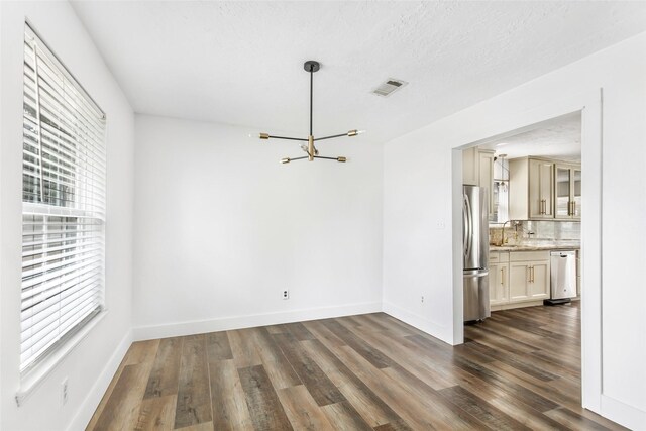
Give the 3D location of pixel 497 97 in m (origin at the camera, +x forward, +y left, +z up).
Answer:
(3.01, -1.64, 1.11)

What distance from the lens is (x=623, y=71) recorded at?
2129 millimetres

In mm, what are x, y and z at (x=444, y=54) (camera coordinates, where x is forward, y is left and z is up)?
(2322, -885, 1175)

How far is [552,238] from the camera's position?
631 cm

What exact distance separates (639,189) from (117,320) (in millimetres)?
4187

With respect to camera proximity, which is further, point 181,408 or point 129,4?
point 181,408

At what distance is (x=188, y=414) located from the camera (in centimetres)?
222

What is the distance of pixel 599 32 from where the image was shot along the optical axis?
204 cm

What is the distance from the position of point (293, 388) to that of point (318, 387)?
0.20m

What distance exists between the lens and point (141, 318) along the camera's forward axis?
3.61 metres

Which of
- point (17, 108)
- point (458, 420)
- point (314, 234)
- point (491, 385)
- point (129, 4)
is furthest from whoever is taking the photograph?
point (314, 234)

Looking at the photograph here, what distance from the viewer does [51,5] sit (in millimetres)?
1616

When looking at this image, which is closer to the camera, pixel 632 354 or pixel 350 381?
pixel 632 354

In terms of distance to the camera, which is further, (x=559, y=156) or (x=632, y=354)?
(x=559, y=156)

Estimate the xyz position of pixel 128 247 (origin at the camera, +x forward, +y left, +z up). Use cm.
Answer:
(338, 206, -34)

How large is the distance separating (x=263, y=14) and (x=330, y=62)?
0.68 meters

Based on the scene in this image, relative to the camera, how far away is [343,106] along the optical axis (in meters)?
3.33

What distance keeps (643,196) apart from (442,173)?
1.83 metres

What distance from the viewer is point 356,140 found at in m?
4.66

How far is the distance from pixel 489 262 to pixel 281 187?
3.20m

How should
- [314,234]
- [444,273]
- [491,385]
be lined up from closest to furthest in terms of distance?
1. [491,385]
2. [444,273]
3. [314,234]

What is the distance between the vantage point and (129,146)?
339 cm

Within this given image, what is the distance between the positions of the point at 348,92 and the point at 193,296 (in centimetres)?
289
